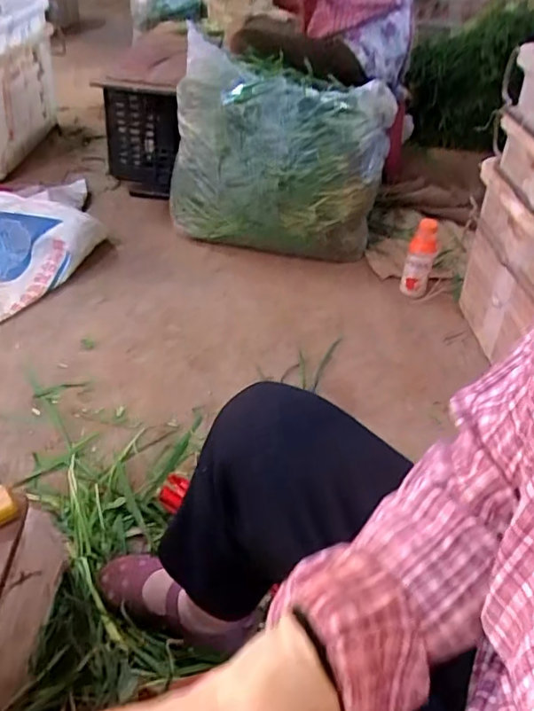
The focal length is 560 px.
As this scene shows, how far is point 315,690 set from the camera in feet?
0.948

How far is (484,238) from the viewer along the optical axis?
1198 mm

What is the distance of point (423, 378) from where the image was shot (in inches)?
45.91

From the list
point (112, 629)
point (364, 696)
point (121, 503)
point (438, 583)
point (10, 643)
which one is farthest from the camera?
point (121, 503)

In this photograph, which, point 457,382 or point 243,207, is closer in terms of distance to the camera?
point 457,382

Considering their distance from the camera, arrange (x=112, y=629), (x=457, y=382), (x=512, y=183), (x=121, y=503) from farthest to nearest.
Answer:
(x=457, y=382) > (x=512, y=183) > (x=121, y=503) > (x=112, y=629)

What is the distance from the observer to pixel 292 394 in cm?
48.6

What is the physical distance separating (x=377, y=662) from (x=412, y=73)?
2.095 metres

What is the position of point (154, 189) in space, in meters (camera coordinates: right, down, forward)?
(-0.352, -0.522, 1.762)

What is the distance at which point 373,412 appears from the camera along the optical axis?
1103 millimetres

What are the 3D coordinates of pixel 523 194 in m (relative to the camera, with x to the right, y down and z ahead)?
(0.472, -0.296, 1.031)

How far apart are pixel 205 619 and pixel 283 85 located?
112.9 centimetres

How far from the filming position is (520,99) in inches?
40.78

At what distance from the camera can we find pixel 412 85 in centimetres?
200.5

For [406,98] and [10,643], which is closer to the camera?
[10,643]

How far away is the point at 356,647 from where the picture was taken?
298 mm

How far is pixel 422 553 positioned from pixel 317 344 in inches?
37.55

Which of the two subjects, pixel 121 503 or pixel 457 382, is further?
pixel 457 382

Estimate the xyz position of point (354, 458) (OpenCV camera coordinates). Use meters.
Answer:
(0.074, 0.088, 0.477)

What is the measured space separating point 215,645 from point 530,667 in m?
0.541

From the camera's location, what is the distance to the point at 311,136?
4.242ft

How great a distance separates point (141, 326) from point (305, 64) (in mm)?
814

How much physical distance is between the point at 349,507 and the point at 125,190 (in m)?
1.454
